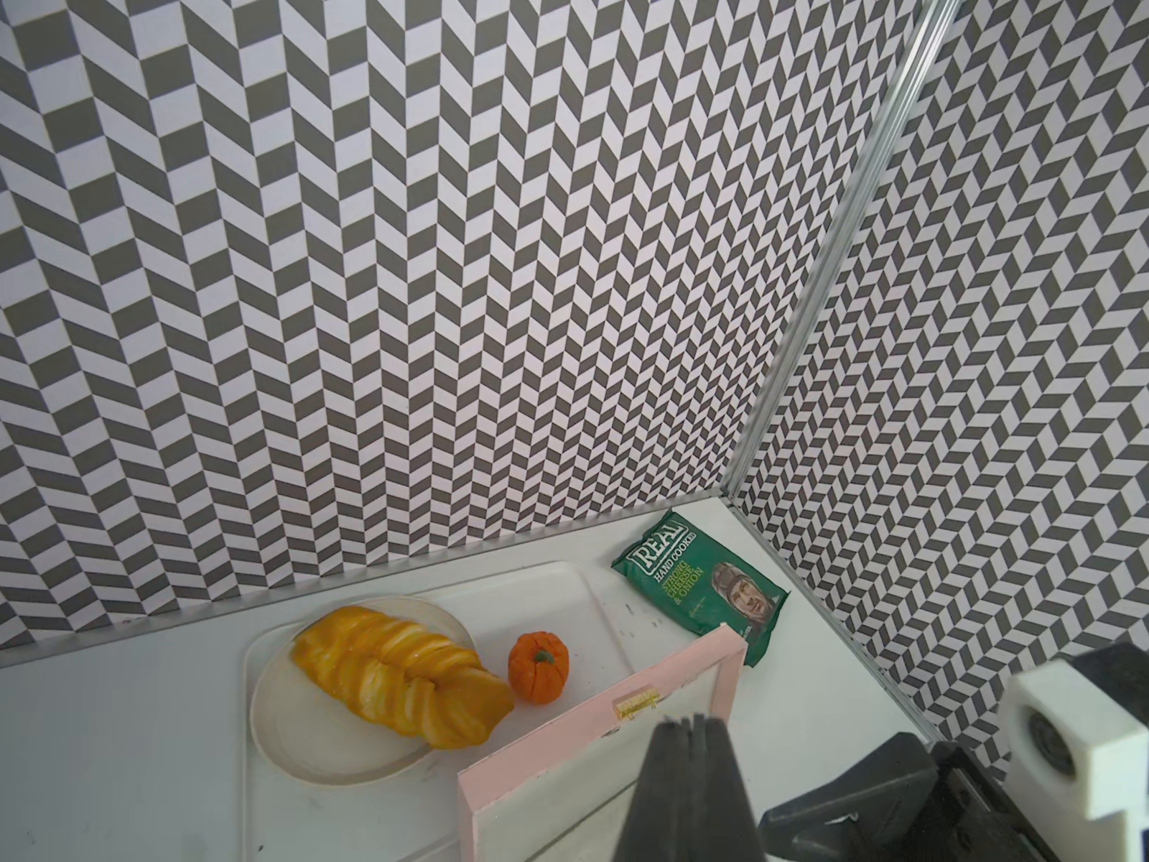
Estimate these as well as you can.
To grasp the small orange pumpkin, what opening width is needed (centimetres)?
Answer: 6.9 cm.
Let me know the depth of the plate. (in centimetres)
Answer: 48.0 cm.
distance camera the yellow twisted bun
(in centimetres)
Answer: 46.7 cm.
